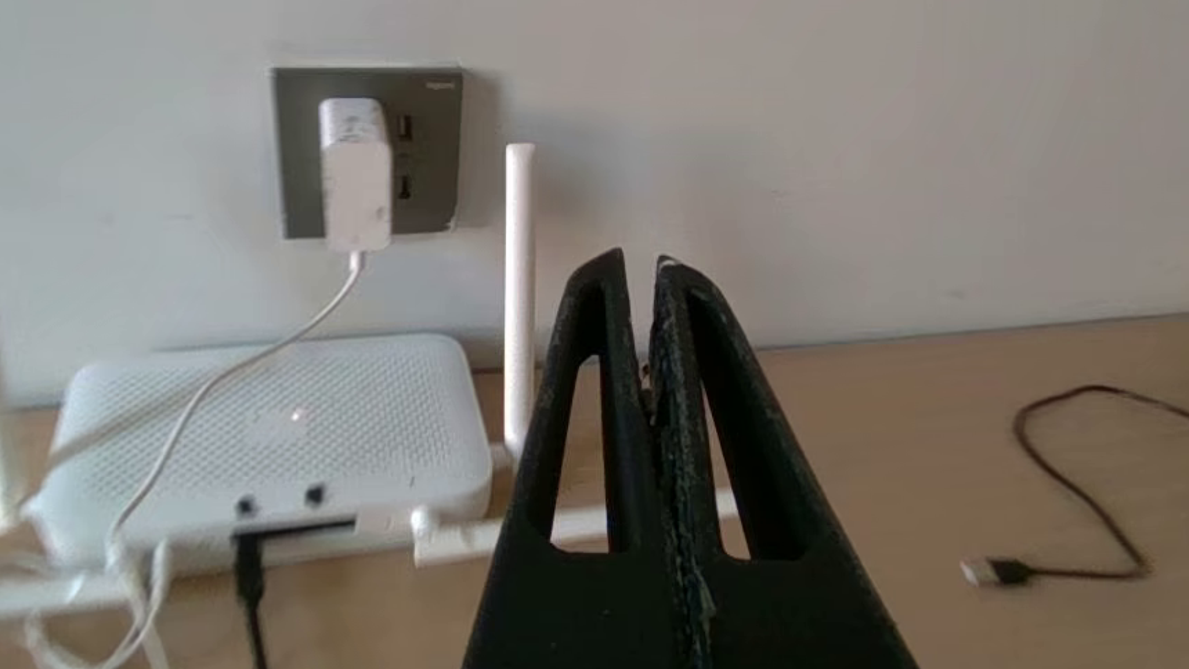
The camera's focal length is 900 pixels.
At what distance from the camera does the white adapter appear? around 42.6 cm
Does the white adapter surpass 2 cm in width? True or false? true
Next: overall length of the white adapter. around 7.5 cm
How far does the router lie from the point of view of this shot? around 44.3 cm
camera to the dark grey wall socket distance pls around 45.9 cm
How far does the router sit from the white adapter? around 13.1 cm
